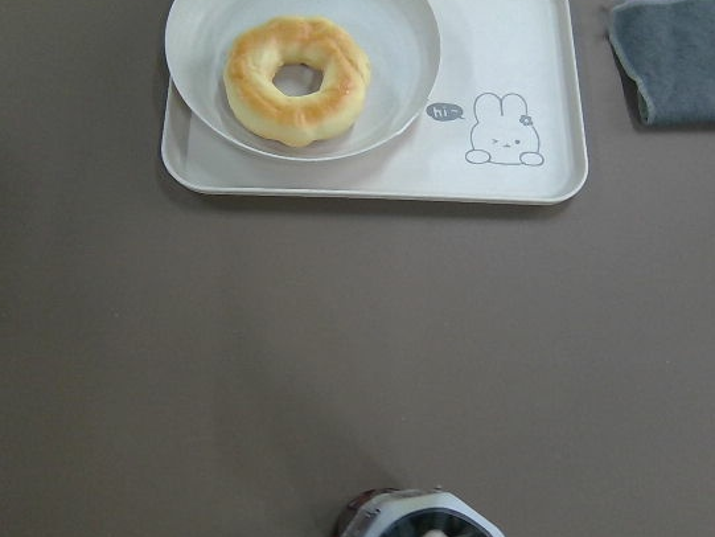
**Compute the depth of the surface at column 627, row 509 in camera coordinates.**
38.1 cm.

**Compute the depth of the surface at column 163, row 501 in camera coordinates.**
36.8 cm.

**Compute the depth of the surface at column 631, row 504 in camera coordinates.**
38.2 cm.

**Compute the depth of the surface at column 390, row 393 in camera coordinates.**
39.8 cm.

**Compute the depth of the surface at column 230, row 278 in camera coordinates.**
41.8 cm.

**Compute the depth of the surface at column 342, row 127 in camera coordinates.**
43.7 cm.

